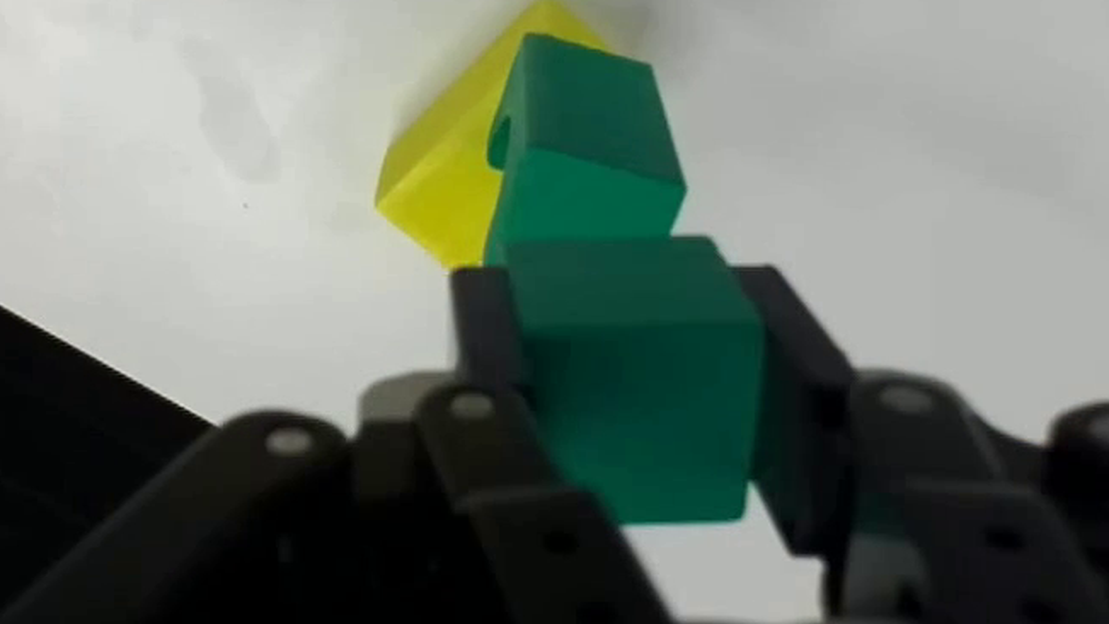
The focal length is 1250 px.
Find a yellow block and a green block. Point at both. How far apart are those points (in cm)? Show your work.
Yellow block: pixel (435, 198), depth ≈ 28.7 cm
Green block: pixel (639, 321), depth ≈ 14.9 cm
Difference in the image plane ≈ 2.4 cm
Depth difference = 28.7 − 14.9 = 13.8 cm
Total distance = √(difference in the image plane² + depth difference²) = √(2.4² + 13.8²) = 14.0 cm
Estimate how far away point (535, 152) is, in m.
0.22
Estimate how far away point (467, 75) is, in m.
0.30
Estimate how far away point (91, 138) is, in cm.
32.2
